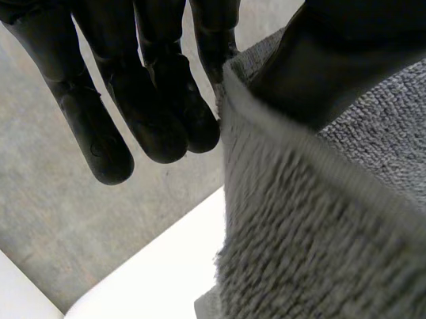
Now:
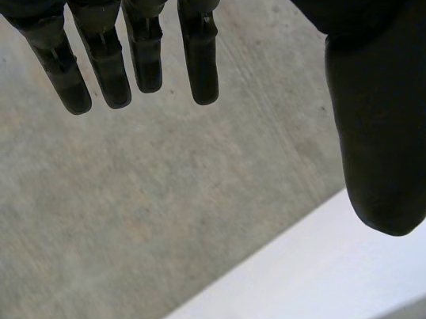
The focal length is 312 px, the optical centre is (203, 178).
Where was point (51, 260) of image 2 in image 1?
[51, 209]
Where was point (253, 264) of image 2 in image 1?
[208, 202]
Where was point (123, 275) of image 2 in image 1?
[108, 217]
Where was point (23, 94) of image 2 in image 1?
[14, 80]
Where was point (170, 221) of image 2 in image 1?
[141, 173]
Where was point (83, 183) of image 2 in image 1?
[70, 148]
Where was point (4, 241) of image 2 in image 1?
[13, 197]
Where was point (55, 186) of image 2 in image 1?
[48, 152]
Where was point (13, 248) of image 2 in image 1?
[20, 201]
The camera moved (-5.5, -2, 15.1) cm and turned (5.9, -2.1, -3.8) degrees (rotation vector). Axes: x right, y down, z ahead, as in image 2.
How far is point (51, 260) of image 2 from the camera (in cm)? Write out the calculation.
Same point in image 1: (51, 209)
Lens distortion: small
With the camera's turn undone = (51, 209) rotated by (-5.9, 2.1, 3.8) degrees = (60, 231)
Parallax in y = 231 − 260 = -29 px
Pixels from centre = 231 − 178 = 53 px
Depth = (focal length × move down − pixels from centre × move ahead) ÷ parallax = (312 × (-2) − 53 × 15.1) ÷ (-29) = (-624 − 800.3) ÷ (-29) = -1424.3 ÷ (-29) = 49.1 cm
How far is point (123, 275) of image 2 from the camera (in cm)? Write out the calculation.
Same point in image 1: (108, 217)
Lens distortion: small
With the camera's turn undone = (108, 217) rotated by (-5.9, 2.1, 3.8) degrees = (115, 243)
Parallax in y = 243 − 275 = -32 px
Pixels from centre = 243 − 178 = 65 px
Depth = (focal length × move down − pixels from centre × move ahead) ÷ parallax = (312 × (-2) − 65 × 15.1) ÷ (-32) = (-624 − 981.5) ÷ (-32) = -1605.5 ÷ (-32) = 50.2 cm
